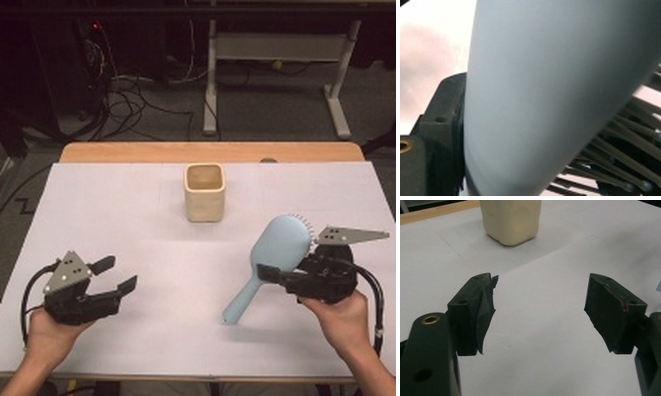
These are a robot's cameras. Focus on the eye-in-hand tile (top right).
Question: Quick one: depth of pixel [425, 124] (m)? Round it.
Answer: 0.08 metres

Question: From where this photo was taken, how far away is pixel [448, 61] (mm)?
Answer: 359 millimetres

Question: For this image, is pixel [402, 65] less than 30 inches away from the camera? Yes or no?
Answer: yes

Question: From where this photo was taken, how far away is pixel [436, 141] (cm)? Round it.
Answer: 8 centimetres

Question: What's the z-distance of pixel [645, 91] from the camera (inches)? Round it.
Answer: 10 inches

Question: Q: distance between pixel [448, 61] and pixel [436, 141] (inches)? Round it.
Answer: 12 inches

